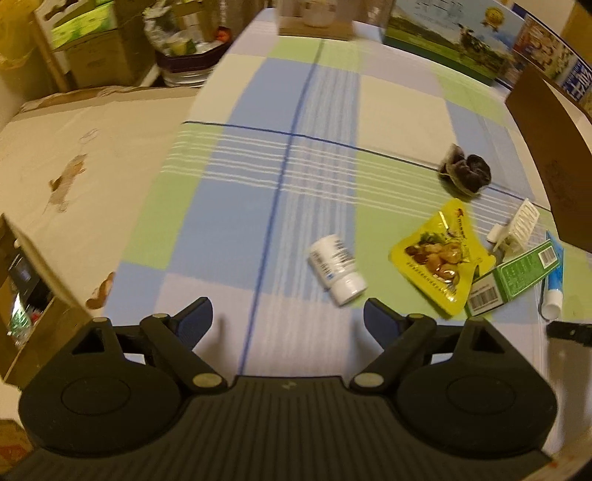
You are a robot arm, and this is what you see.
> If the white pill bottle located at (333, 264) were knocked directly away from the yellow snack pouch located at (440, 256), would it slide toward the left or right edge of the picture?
left
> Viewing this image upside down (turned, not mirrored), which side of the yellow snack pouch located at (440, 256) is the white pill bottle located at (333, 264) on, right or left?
right
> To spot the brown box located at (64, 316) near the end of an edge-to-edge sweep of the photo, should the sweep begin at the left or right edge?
right
